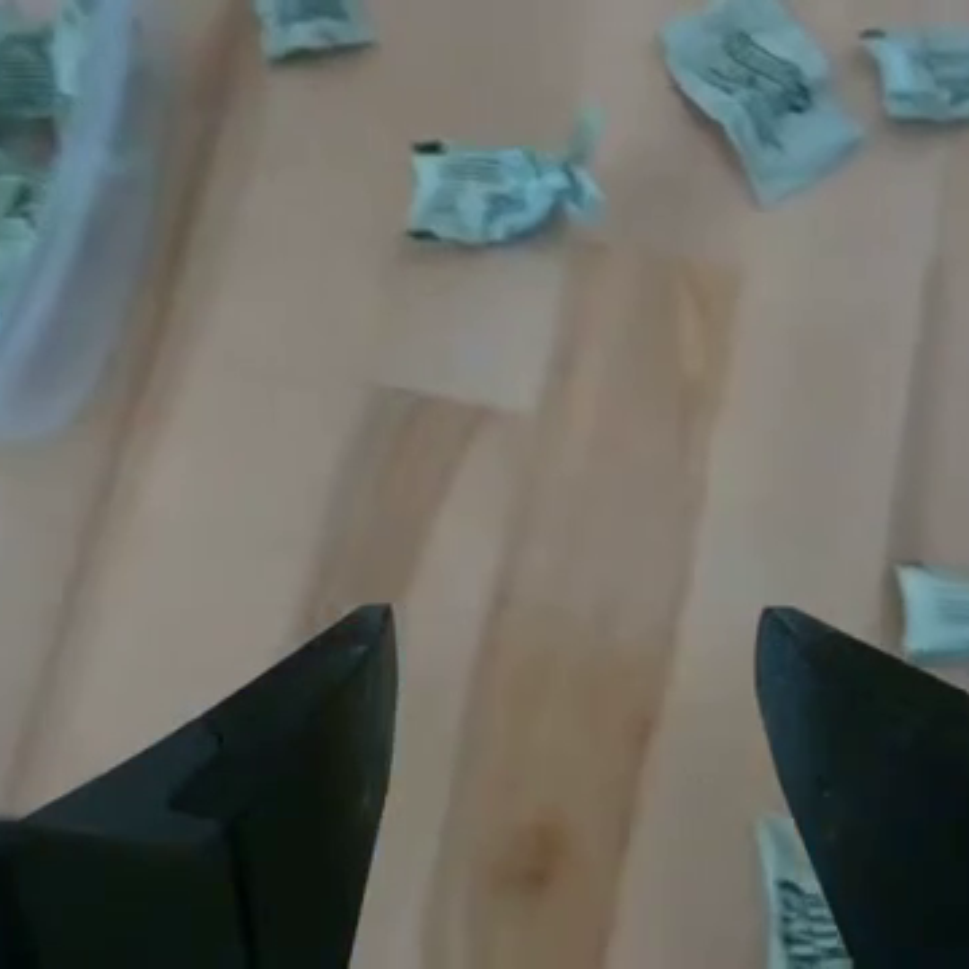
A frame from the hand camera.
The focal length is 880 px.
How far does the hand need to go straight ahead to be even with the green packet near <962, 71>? 0.144 m
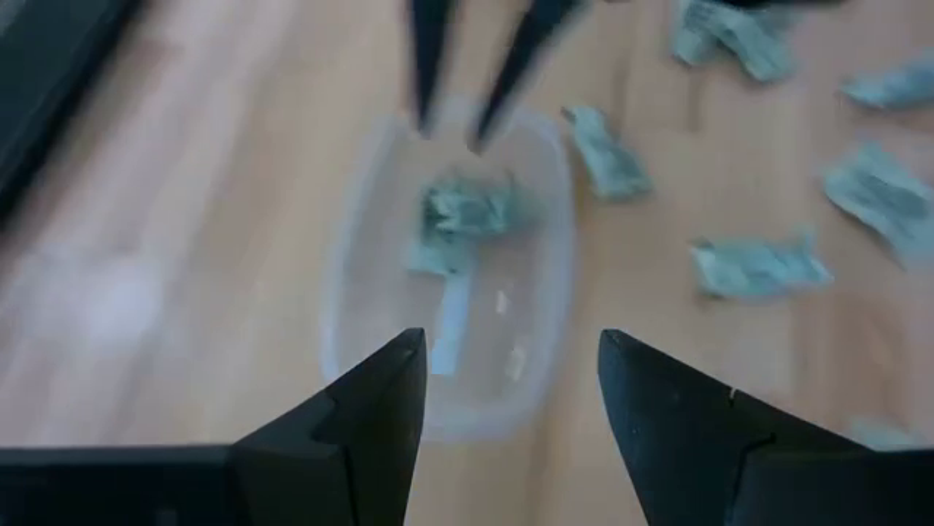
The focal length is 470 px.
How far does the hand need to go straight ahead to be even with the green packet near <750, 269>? 0.100 m
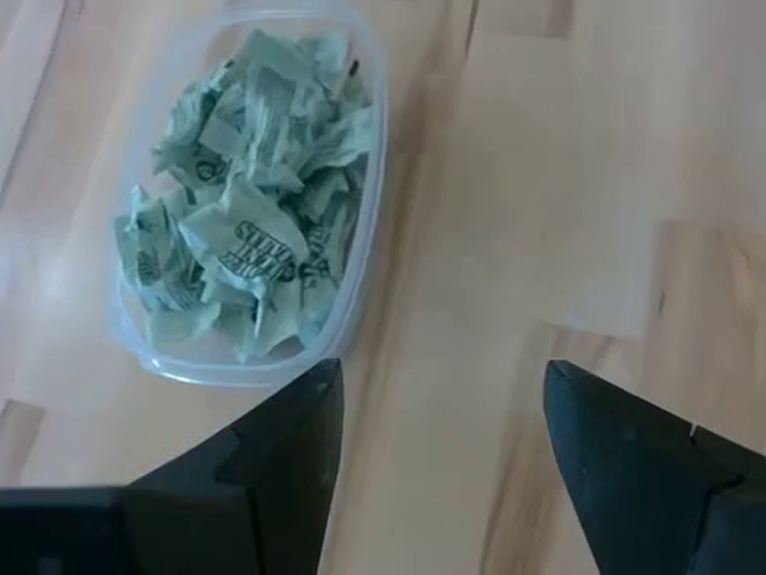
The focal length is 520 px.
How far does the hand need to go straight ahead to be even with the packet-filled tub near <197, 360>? 0.064 m
